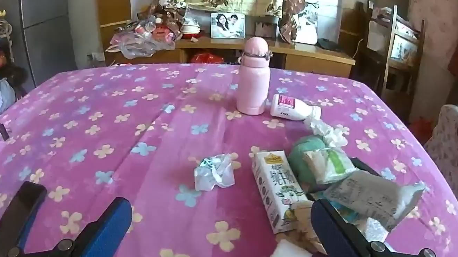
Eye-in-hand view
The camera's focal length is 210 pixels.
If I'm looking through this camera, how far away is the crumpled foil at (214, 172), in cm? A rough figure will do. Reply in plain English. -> In this image, the depth of the crumpled foil at (214, 172) is roughly 29 centimetres.
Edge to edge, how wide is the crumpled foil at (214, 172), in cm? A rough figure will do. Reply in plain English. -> The width across the crumpled foil at (214, 172) works out to 4 centimetres.
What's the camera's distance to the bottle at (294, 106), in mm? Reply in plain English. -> The distance from the camera to the bottle at (294, 106) is 427 millimetres.
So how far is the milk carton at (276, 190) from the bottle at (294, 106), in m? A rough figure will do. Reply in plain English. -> Going straight from the milk carton at (276, 190) to the bottle at (294, 106) covers 0.24 metres.
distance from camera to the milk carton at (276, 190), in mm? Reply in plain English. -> From the viewpoint of this photo, the milk carton at (276, 190) is 251 millimetres away.
